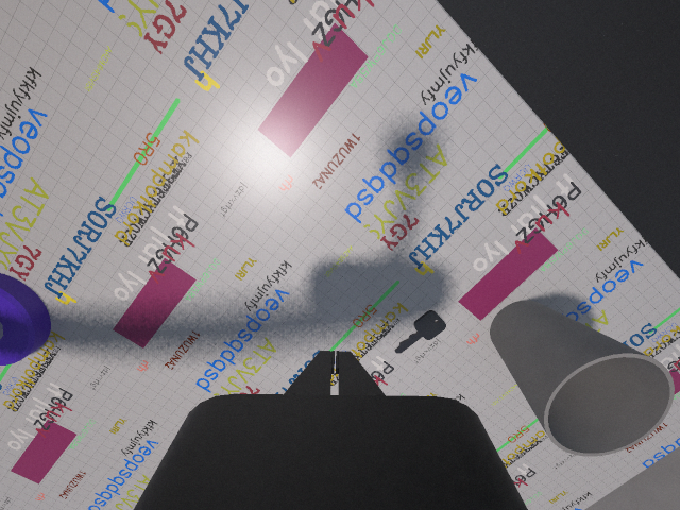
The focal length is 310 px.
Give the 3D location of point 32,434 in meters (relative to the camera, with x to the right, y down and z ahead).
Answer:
(-0.340, 0.198, 0.340)

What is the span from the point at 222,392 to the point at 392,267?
225mm

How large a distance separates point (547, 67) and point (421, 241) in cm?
81.9

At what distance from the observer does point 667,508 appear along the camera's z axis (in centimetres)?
44.9

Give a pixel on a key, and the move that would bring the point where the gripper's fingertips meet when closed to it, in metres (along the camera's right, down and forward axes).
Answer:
(424, 329), offset (0.087, 0.017, 0.127)

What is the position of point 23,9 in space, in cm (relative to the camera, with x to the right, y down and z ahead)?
(-22.8, -17.7, 22.2)

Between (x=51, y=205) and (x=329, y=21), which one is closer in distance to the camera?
(x=329, y=21)

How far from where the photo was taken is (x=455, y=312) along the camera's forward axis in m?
0.307

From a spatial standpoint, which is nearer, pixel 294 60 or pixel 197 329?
pixel 294 60

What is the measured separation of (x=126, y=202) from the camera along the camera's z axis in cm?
26.6

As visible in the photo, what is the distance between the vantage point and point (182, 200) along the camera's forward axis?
26.7 centimetres

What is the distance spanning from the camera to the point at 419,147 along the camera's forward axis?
25.8 cm

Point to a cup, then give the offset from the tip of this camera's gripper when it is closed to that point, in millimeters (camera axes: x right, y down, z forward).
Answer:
(594,395), offset (216, 60, 77)

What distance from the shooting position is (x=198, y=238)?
0.910 feet

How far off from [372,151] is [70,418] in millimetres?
422

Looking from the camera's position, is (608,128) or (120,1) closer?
(120,1)

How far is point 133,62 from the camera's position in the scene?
234 millimetres

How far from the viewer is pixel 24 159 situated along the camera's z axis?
0.253 m

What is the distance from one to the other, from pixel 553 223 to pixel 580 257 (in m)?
0.047
